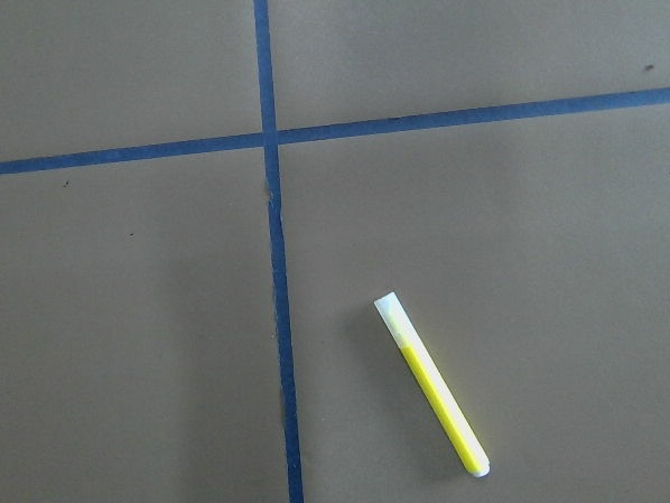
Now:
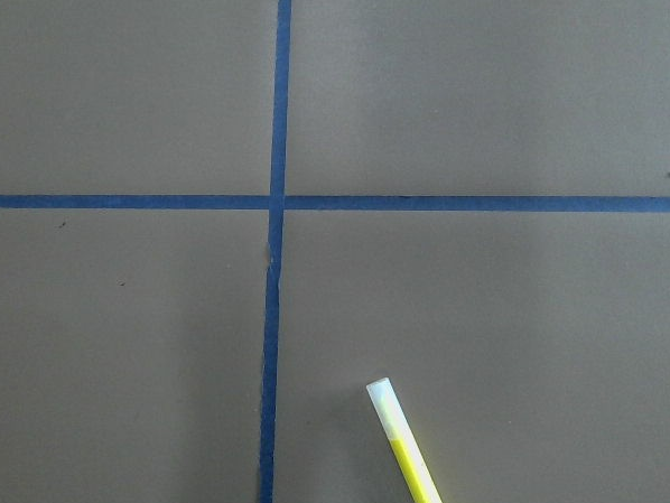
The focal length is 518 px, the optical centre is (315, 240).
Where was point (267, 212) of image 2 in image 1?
[262, 148]
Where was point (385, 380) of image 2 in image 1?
[391, 294]
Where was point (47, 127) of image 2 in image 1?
[38, 90]
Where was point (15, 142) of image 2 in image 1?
[8, 109]
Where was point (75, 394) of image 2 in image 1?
[100, 342]
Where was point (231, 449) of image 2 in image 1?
[253, 375]
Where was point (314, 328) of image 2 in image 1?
[319, 254]
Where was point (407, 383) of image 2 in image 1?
[411, 295]
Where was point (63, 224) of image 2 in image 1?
[66, 183]
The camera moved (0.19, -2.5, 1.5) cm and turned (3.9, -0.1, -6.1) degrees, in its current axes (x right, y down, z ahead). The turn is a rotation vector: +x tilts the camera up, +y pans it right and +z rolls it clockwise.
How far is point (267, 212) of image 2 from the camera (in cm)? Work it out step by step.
Match in image 1: (262, 148)
Lens distortion: small
Without the rotation = (262, 148) rotated by (-3.9, 0.1, 6.1) degrees = (272, 179)
Disparity in y = 179 − 212 = -33 px
Pixels from centre = 179 − 240 = -61 px
Depth = (focal length × move down − pixels from centre × move ahead) / disparity = (518 × (-2.5) − (-61) × 1.5) / (-33) = (-1295 − (-91.5)) / (-33) = -1203.5 / (-33) = 36.5 cm
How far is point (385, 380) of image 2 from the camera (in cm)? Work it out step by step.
Match in image 1: (391, 294)
Lens distortion: small
Without the rotation = (391, 294) rotated by (-3.9, 0.1, 6.1) degrees = (385, 338)
Disparity in y = 338 − 380 = -42 px
Pixels from centre = 338 − 240 = 98 px
Depth = (focal length × move down − pixels from centre × move ahead) / disparity = (518 × (-2.5) − 98 × 1.5) / (-42) = (-1295 − 147) / (-42) = -1442 / (-42) = 34.3 cm
